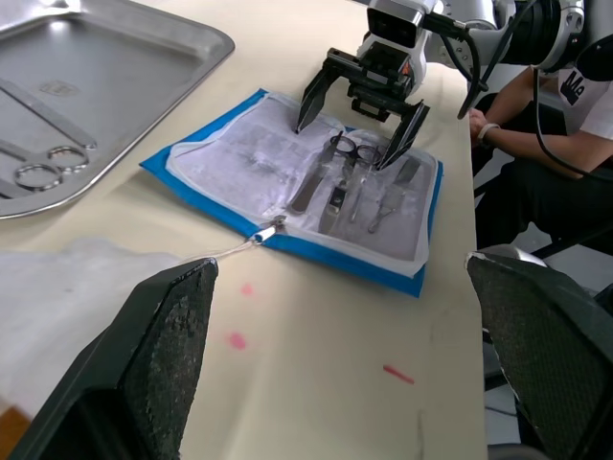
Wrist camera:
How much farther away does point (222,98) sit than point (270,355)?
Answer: 14.9 cm.
